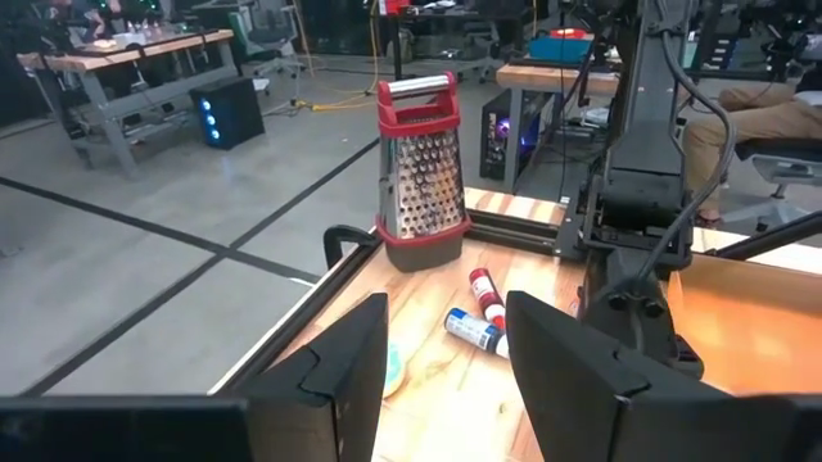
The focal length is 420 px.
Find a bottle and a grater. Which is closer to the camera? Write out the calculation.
Bottle: pixel (466, 326), depth ≈ 57.4 cm
Grater: pixel (424, 222), depth ≈ 67.8 cm
Compare the depths: 57.4 < 67.8
Closer to the camera: bottle
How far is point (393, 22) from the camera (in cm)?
471.7
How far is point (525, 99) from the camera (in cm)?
213.7
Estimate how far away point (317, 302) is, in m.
0.660
